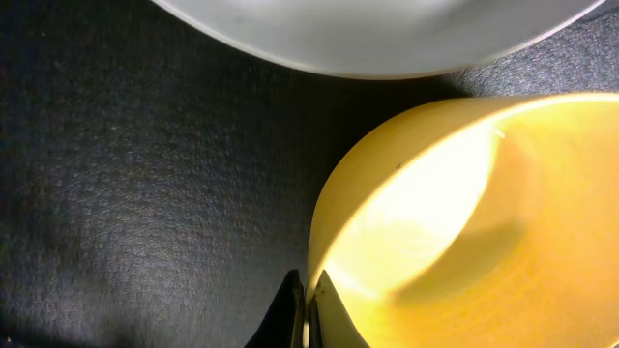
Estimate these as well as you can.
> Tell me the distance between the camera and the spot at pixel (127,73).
9.4 cm
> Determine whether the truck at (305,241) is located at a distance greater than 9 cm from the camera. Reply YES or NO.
I don't see the truck anywhere in the frame.
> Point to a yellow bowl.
(464,222)
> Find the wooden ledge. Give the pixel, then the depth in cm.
I can't see the wooden ledge here.
